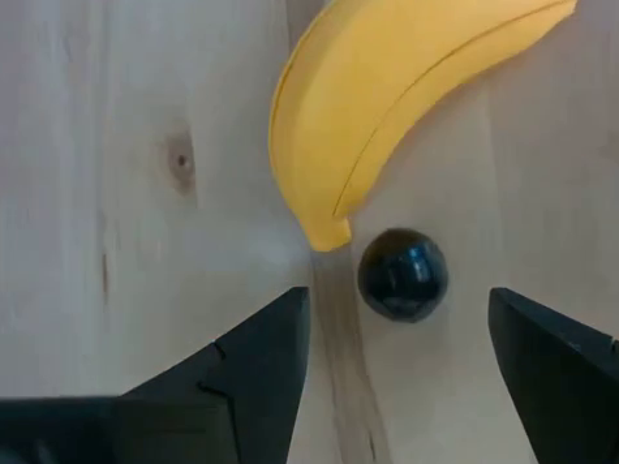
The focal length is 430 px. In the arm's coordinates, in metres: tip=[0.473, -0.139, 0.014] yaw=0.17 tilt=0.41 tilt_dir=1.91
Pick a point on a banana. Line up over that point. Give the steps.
Banana: pixel (388, 52)
Going straight down, the gripper lands at: (412, 305)
Offset right in the picture ≈ -0.006 m
Offset up in the picture ≈ 0.058 m
Picture right, in the arm's axes = (cos(yaw), sin(yaw)) = (cos(0.17), sin(0.17)) = (0.986, 0.169)
Picture up, in the arm's axes = (-sin(yaw), cos(yaw)) = (-0.169, 0.986)
Move = offset right × picture right + offset up × picture up = -0.006 × (0.986, 0.169) + 0.058 × (-0.169, 0.986) = (-0.016, 0.056) m
New position = tip + move = (0.473, -0.139) + (-0.016, 0.056) = (0.457, -0.083) m
Distance to move = √((-0.016)² + 0.056²) = 0.058 m
Already lined up (within 0.02 m)? 0.058 ≥ 0.02, so no
